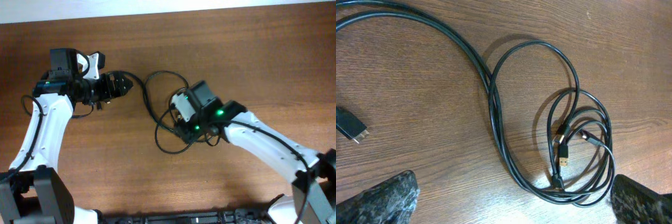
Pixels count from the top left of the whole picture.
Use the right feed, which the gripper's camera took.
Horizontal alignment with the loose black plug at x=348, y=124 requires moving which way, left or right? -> Relative to the end effector, the loose black plug at x=348, y=124 falls on the left.
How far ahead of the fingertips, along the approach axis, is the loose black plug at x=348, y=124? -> Looking down the gripper's axis, the fingertips are behind the loose black plug at x=348, y=124 by 3 in.
